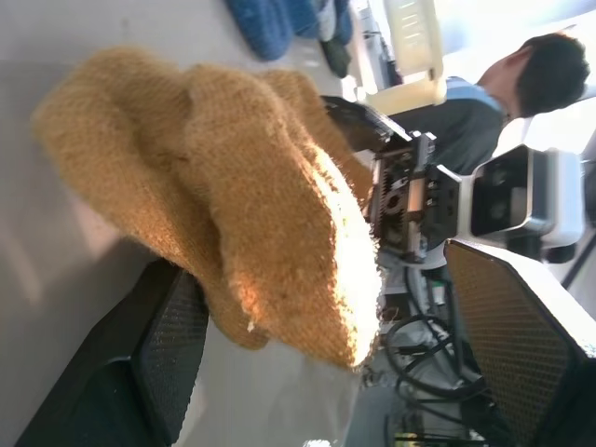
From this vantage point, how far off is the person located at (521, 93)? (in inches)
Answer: Its depth is about 36.4 inches.
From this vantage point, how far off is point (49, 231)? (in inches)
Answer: Its depth is about 3.0 inches.
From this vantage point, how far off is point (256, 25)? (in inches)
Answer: Its depth is about 7.3 inches.
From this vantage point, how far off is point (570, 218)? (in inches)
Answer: Its depth is about 6.1 inches.
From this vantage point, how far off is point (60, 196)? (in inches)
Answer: Its depth is about 3.1 inches.
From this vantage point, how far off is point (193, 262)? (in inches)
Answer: Its depth is about 2.9 inches.
